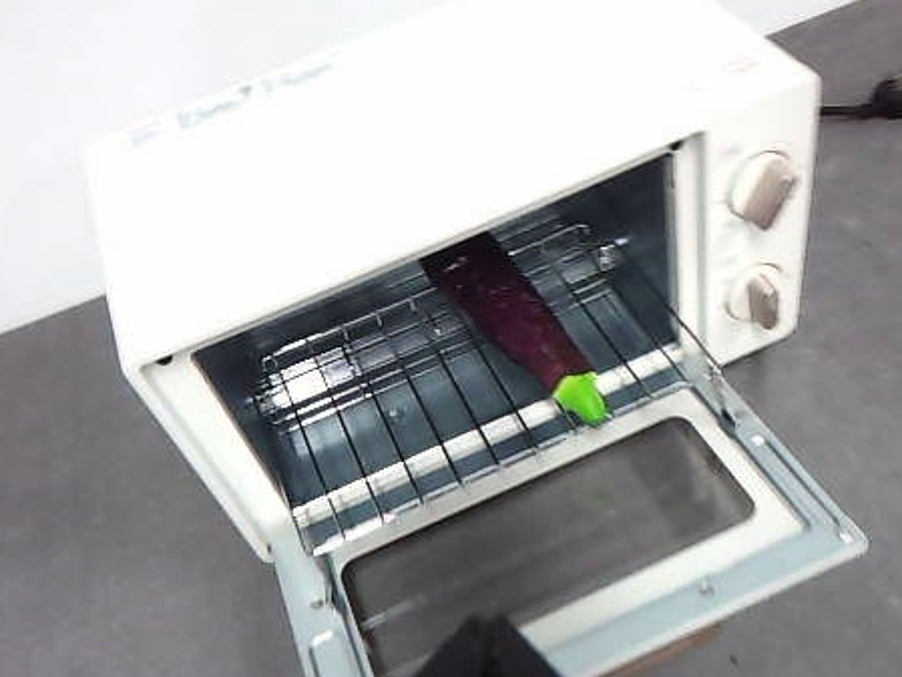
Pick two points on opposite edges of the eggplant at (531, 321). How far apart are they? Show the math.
Actual size ≈ 3.6 cm
Endpoints: (502, 351), (548, 305)
Apparent size = √((548 − 502)² + (351 − 305)²) = 65 px
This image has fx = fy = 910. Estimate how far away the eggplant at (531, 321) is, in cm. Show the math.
Distance from the camera = focal length × actual size / apparent size = 910 × 3.6 / 65 = 50.4 cm
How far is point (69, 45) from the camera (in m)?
0.649
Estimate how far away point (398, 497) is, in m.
0.545
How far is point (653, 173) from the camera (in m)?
0.485
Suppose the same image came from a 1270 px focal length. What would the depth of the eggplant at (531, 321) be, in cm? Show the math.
Distance from the camera = focal length × actual size / apparent size = 1270 × 3.6 / 65 = 70.3 cm
